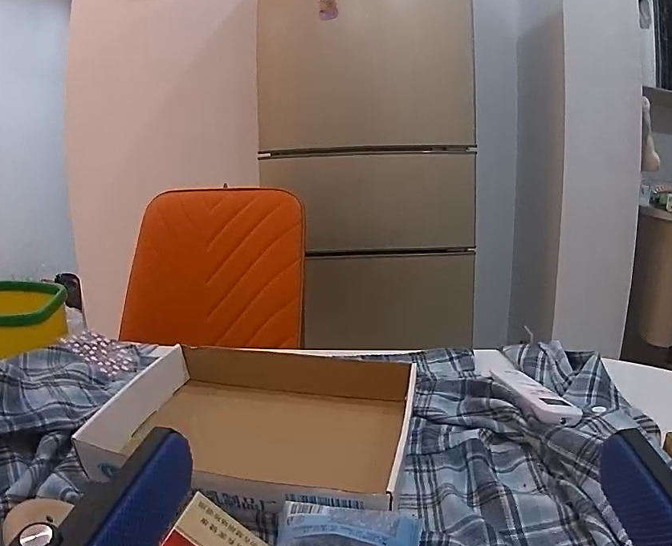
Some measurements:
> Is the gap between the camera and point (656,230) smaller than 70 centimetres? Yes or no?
no
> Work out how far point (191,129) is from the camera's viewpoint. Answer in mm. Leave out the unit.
1663
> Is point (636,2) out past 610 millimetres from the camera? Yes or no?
yes
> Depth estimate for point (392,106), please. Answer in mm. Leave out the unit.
1107
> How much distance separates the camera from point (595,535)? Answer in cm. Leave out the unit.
23.4
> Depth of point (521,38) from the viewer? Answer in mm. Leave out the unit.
1453
